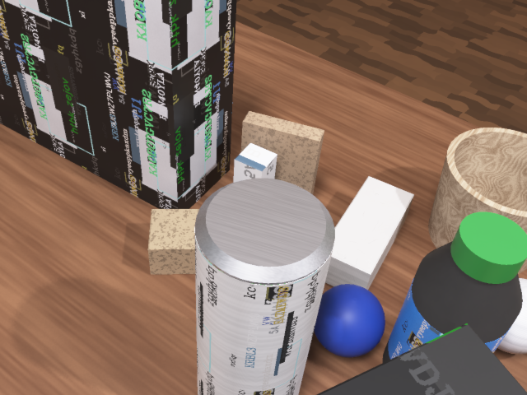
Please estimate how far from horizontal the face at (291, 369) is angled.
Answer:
90 degrees
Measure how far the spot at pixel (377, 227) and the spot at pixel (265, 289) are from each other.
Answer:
17.7 cm
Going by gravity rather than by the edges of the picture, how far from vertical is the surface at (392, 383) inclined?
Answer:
90 degrees
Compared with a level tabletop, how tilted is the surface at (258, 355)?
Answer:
90 degrees
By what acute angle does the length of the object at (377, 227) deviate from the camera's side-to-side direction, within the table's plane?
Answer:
61 degrees
